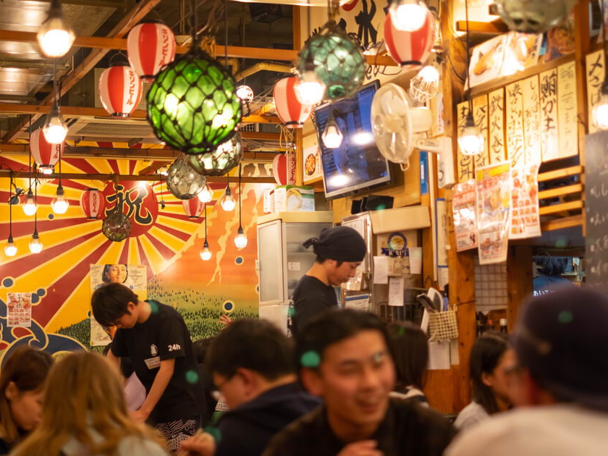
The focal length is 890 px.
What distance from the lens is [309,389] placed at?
233 cm

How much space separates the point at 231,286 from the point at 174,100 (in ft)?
37.4

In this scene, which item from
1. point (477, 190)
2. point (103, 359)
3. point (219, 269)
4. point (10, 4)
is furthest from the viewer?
point (219, 269)

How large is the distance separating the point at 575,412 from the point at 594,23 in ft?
14.7

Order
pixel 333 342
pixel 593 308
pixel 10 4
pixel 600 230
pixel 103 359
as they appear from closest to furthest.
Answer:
pixel 593 308
pixel 333 342
pixel 103 359
pixel 600 230
pixel 10 4

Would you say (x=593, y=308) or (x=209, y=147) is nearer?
(x=593, y=308)

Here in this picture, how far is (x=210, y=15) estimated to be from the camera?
457cm

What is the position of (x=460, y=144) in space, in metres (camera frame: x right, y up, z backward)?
(0.98, 0.52, -5.58)

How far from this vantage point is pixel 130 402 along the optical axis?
5.35 metres

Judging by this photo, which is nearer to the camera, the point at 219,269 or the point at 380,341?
the point at 380,341

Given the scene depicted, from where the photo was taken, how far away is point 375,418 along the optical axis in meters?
2.18

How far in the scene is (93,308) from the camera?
5.61 meters

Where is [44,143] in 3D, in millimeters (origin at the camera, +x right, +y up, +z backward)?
(-2802, 910, -9636)

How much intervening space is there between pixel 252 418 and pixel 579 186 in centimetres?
326

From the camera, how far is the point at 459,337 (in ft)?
21.6

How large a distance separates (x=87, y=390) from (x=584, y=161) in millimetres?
3601

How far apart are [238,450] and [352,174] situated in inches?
219

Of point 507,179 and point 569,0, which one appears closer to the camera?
point 569,0

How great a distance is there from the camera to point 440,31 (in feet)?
22.7

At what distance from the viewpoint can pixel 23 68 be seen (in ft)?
29.8

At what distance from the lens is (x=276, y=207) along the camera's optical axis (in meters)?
9.81

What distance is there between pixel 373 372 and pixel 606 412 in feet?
2.64

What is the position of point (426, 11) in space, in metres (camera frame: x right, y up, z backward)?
(0.61, 1.07, -4.41)
